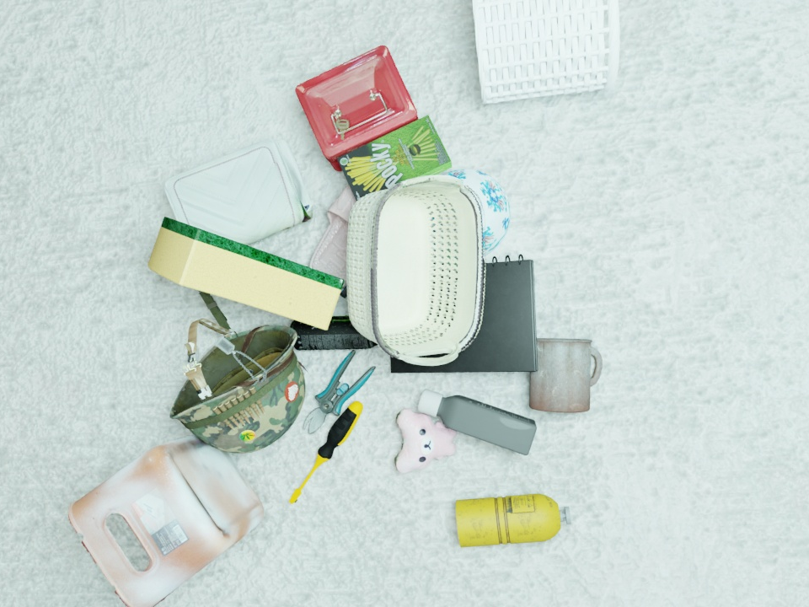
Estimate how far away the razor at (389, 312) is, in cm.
120.0
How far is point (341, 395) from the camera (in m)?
1.21
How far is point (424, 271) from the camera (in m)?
1.01
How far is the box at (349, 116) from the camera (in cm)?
117.9
